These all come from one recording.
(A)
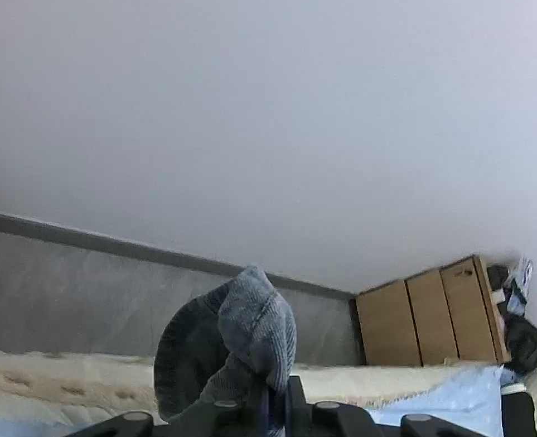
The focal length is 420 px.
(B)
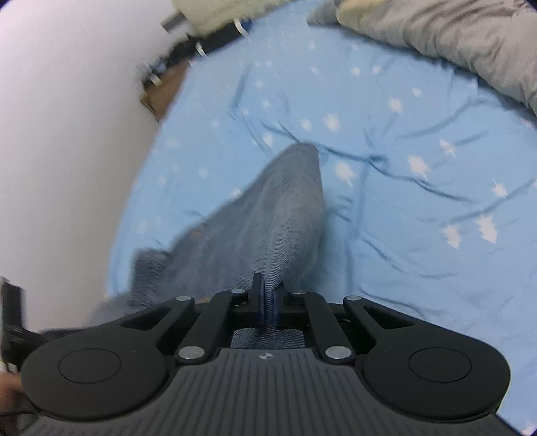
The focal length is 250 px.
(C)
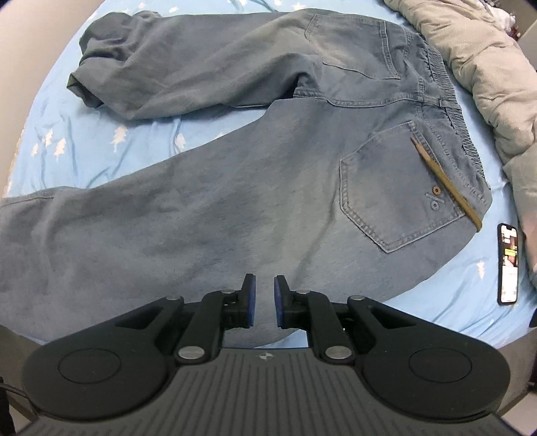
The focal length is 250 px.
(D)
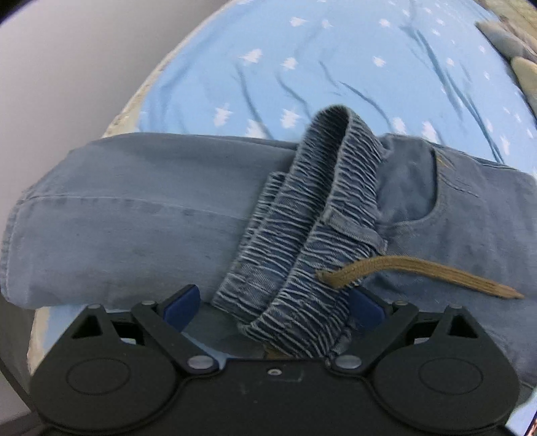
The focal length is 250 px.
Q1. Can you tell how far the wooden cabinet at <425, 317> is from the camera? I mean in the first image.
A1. 1401 millimetres

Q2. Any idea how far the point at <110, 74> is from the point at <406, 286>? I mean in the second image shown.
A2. 1621 millimetres

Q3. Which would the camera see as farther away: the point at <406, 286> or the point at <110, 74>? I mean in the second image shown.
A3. the point at <110, 74>

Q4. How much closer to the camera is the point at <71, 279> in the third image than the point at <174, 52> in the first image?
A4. 294 millimetres

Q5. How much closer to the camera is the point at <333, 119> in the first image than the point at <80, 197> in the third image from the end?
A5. 140 millimetres

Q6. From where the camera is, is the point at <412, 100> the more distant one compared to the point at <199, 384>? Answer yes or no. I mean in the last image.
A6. yes

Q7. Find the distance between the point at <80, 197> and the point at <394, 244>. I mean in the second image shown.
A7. 1121 millimetres

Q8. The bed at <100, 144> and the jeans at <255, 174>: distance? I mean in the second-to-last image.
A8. 245 millimetres

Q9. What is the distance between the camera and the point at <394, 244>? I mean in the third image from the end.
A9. 241 millimetres

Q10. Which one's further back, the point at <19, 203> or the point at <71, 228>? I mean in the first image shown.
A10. the point at <71, 228>

